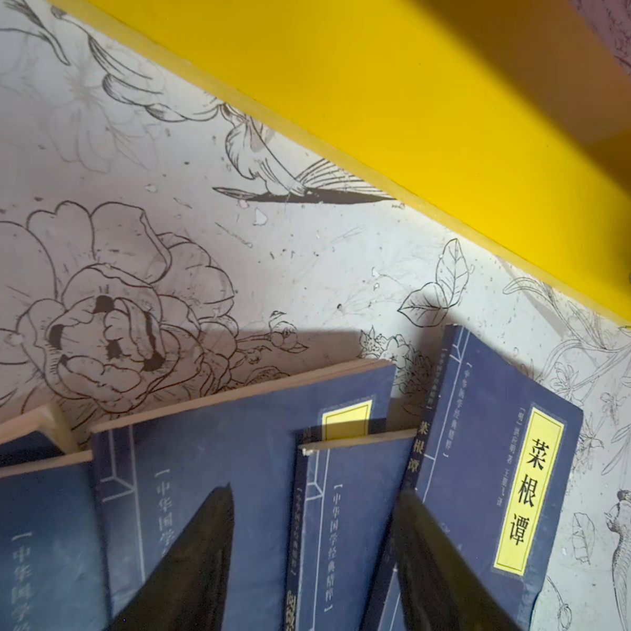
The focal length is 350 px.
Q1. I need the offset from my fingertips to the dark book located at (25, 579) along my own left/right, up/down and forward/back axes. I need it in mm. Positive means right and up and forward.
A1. [-85, -27, 0]

